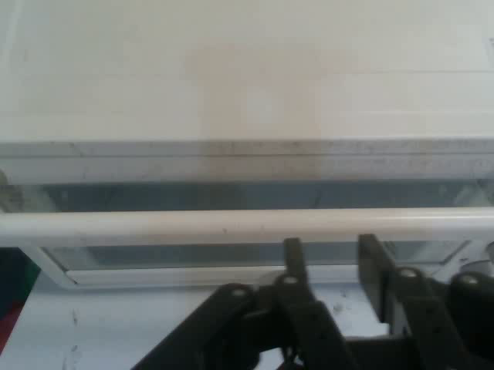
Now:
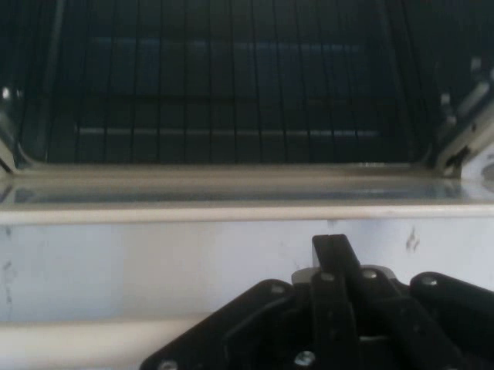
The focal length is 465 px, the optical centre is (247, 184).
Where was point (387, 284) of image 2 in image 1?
on the gripper
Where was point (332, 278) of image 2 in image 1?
on the gripper
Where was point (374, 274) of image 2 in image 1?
on the gripper
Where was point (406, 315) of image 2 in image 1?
on the gripper
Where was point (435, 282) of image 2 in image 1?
on the gripper
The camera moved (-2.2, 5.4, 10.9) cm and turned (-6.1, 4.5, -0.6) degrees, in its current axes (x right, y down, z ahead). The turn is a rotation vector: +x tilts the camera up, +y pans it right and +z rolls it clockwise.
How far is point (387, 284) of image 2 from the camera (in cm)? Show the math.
In image 1: it moves with the camera, so can't triangulate
Estimated depth ≈ 13.2 cm
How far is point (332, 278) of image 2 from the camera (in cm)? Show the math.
In image 1: it moves with the camera, so can't triangulate
Estimated depth ≈ 13.4 cm
